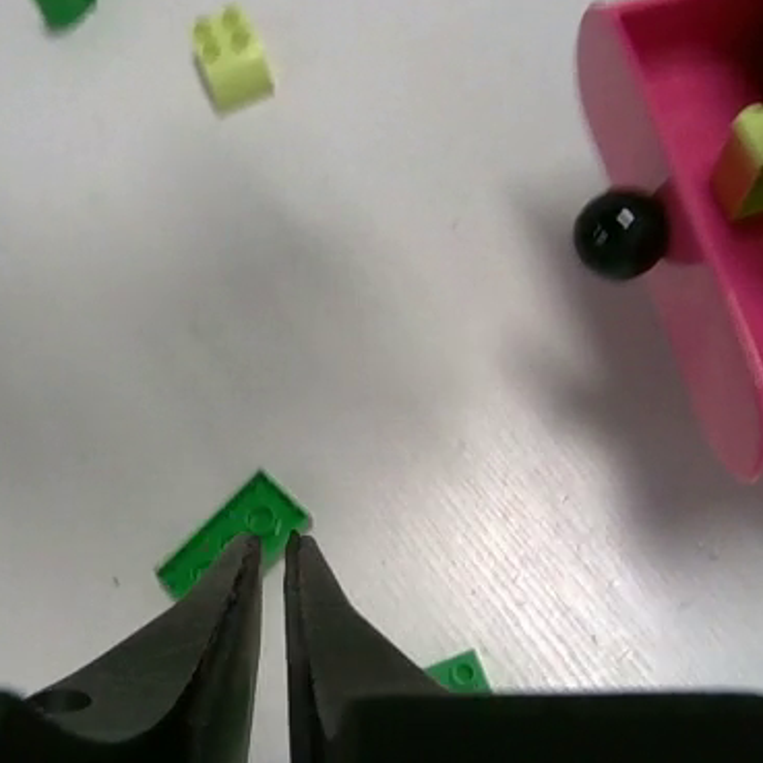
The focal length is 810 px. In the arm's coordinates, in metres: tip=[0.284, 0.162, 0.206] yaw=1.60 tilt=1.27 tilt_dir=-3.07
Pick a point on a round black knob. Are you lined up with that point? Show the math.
Round black knob: pixel (623, 224)
Spot straight below the gripper: (355, 680)
Error right in the picture ~ 0.097 m
Error up in the picture ~ 0.128 m
Picture right, in the arm's axes = (cos(yaw), sin(yaw)) = (cos(1.60), sin(1.60)) = (-0.029, 1.000)
Picture up, in the arm's axes = (-sin(yaw), cos(yaw)) = (-1.000, -0.029)
Move = error right * picture right + error up * picture up = 0.097 * (-0.029, 1.000) + 0.128 * (-1.000, -0.029) = (-0.131, 0.093) m
New position = tip + move = (0.284, 0.162) + (-0.131, 0.093) = (0.153, 0.255) m
Distance to move = sqrt((-0.131)**2 + 0.093**2) = 0.161 m
Lined up (within 0.02 m)? 0.161 >= 0.02, so no
